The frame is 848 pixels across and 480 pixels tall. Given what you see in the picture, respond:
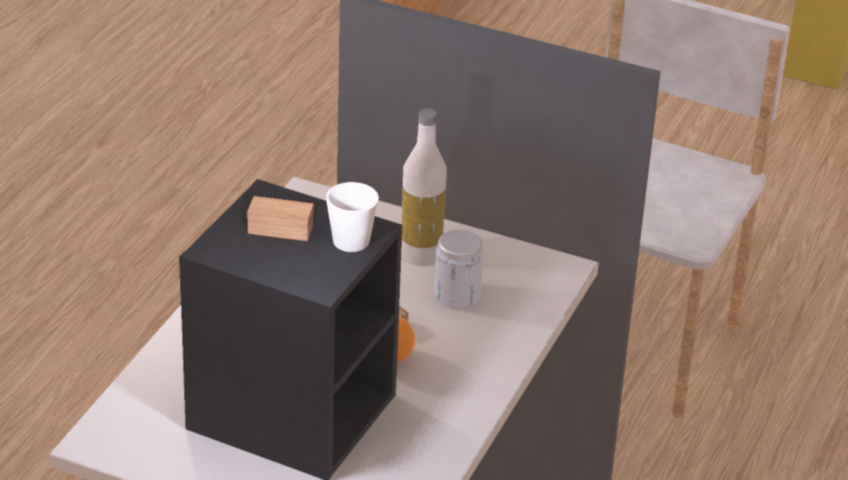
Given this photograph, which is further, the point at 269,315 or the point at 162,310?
the point at 162,310

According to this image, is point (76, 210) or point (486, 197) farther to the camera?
point (76, 210)

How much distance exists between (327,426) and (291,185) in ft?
2.726

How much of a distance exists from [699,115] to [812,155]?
1.145ft

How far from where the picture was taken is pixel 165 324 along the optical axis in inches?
143.91

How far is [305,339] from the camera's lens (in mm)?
3205

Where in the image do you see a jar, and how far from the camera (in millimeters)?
(458, 269), 3666 millimeters

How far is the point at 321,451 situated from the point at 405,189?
2.004 ft

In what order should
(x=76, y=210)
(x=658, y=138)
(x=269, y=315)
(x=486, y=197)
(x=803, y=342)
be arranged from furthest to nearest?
(x=658, y=138) > (x=76, y=210) > (x=803, y=342) > (x=486, y=197) > (x=269, y=315)

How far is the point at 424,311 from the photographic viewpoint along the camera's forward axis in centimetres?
371.2

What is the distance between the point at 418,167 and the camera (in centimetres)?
370.7

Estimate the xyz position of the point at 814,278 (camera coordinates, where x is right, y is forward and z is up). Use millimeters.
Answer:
(996, 5425, -98)

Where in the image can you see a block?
(280, 218)

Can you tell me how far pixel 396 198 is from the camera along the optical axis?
4250mm

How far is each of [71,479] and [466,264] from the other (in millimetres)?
1440

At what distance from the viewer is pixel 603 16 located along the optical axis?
647.0cm

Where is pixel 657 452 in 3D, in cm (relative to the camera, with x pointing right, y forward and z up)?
(53.3, 486.1, -48.5)

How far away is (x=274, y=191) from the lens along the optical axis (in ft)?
11.100

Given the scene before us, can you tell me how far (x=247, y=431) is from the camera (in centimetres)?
337.2
